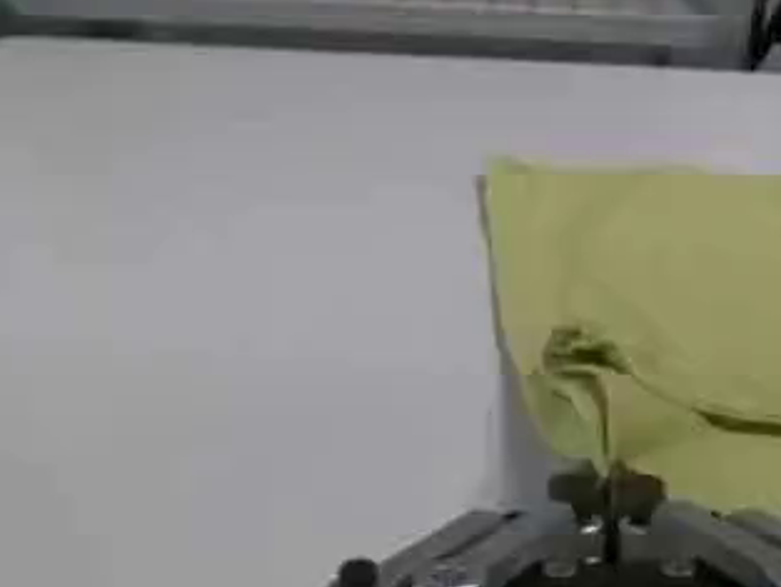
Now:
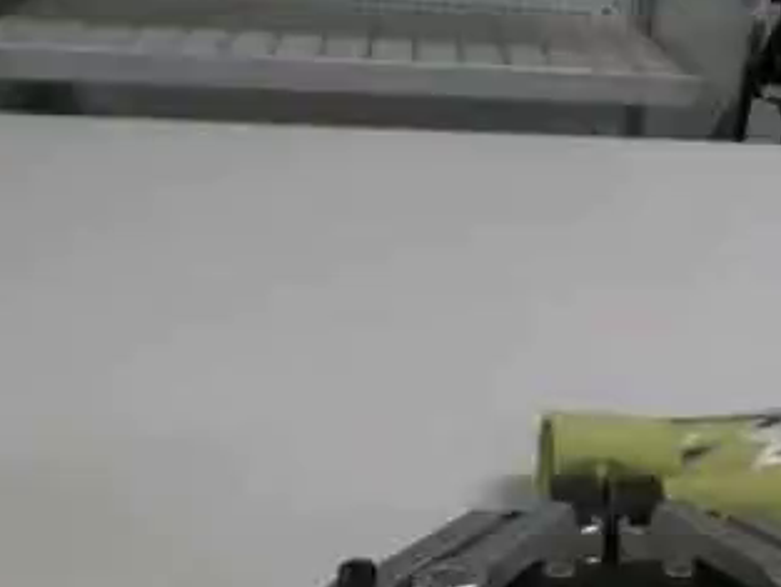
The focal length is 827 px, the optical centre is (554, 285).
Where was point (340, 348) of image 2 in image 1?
[367, 217]
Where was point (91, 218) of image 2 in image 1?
[170, 122]
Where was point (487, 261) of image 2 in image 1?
[491, 159]
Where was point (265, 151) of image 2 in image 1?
[311, 73]
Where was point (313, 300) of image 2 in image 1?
[347, 184]
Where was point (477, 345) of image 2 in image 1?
[476, 218]
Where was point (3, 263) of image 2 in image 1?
[105, 153]
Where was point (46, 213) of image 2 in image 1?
[134, 118]
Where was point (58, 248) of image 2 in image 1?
[146, 143]
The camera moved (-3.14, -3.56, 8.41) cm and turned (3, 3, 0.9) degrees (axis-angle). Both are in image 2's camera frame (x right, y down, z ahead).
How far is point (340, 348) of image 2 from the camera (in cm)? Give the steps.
Same point in image 1: (367, 217)
Lens distortion: small
With the camera's turn undone = (367, 217) rotated by (-3, -3, -0.9) degrees = (321, 263)
Disparity in y = 263 - 348 = -85 px
Pixels from centre = 263 - 285 = -22 px
Depth = (focal length * move down - pixels from centre * move ahead) / disparity = (827 * (-3.56) - (-22) * 8.41) / (-85) = (-2944.12 - (-185.02)) / (-85) = -2759.1 / (-85) = 32.5 cm
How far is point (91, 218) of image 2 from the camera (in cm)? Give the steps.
Same point in image 1: (170, 122)
Lens distortion: small
With the camera's turn undone = (170, 122) rotated by (-3, -3, -0.9) degrees = (117, 169)
Disparity in y = 169 - 218 = -49 px
Pixels from centre = 169 - 285 = -116 px
Depth = (focal length * move down - pixels from centre * move ahead) / disparity = (827 * (-3.56) - (-116) * 8.41) / (-49) = (-2944.12 - (-975.56)) / (-49) = -1968.56 / (-49) = 40.2 cm
